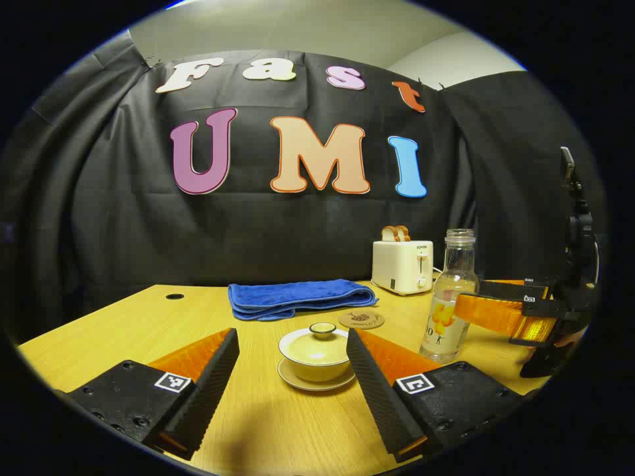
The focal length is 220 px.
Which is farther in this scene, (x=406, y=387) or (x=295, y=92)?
(x=295, y=92)

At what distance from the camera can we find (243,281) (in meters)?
0.638

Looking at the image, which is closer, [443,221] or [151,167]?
[151,167]

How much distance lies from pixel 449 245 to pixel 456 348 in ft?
0.459

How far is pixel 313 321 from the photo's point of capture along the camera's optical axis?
1.245 ft

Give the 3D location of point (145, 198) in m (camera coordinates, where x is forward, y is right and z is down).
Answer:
(0.514, -0.555, -0.155)

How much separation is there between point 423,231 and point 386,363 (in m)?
0.763

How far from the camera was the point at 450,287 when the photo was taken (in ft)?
0.625

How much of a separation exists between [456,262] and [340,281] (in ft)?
1.392

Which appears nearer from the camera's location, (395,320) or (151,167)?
(395,320)

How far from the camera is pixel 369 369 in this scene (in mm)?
91

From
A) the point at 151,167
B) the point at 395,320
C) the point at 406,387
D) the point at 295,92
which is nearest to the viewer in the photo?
the point at 406,387

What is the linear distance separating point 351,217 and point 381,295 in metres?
0.307

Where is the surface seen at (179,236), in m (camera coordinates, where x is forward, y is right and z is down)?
(0.577, -0.441, -0.008)

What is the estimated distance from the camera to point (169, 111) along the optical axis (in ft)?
1.705

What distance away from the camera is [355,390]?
0.167 meters

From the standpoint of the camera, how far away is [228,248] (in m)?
0.622

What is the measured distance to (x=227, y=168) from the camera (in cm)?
54.4

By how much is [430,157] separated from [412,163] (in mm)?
121

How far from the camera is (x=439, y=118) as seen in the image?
77.6cm

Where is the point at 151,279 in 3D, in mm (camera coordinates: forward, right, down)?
(542, -558, 162)

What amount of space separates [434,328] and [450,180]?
0.838 m

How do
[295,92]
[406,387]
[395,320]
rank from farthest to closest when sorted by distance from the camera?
1. [295,92]
2. [395,320]
3. [406,387]
